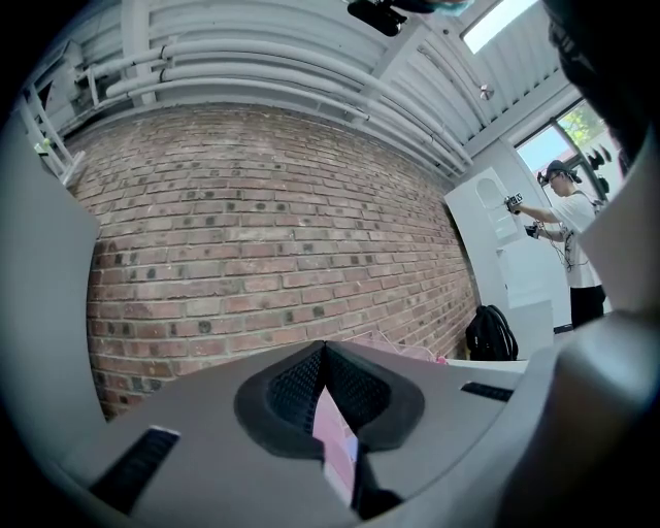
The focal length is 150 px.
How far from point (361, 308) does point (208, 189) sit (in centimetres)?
76.6

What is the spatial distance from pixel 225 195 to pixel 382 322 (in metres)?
0.810

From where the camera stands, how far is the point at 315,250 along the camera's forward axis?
23.18 inches

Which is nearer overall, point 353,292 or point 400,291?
point 353,292

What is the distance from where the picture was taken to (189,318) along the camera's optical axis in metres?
0.353

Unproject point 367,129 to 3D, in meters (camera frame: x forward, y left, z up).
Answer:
(1.160, -0.352, 1.249)

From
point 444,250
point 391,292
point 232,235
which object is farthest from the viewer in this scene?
point 444,250

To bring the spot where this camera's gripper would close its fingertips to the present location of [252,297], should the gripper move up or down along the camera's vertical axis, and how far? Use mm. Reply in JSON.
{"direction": "down", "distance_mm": 53}

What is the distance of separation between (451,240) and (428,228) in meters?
0.364

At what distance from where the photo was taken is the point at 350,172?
835mm

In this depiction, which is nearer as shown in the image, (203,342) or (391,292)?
(203,342)

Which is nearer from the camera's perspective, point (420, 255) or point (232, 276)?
point (232, 276)

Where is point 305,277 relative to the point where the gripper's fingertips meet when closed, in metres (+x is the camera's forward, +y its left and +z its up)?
(0.430, 0.092, 0.002)

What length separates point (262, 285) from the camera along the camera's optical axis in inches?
18.63

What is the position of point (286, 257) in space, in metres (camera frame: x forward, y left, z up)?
(0.536, 0.154, 0.022)

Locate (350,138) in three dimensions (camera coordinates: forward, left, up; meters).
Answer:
(1.001, -0.156, 0.959)

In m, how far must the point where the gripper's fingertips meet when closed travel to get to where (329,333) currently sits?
0.445

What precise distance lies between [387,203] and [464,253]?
3.423 feet

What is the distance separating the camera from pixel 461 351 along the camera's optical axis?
31.60 inches

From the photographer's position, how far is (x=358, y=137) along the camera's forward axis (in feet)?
3.484

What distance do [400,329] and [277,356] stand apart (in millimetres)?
706

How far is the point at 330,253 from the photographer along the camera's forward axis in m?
0.613

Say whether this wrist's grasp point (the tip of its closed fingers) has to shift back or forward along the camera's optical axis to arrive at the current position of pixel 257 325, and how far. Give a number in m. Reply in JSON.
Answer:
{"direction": "forward", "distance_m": 0.321}

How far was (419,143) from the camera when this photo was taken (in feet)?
4.261

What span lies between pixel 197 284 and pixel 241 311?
0.541 feet

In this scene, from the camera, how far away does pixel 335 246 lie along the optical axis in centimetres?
63.1

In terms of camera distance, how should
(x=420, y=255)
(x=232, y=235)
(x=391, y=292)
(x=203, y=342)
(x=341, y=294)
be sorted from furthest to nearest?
1. (x=420, y=255)
2. (x=391, y=292)
3. (x=341, y=294)
4. (x=232, y=235)
5. (x=203, y=342)
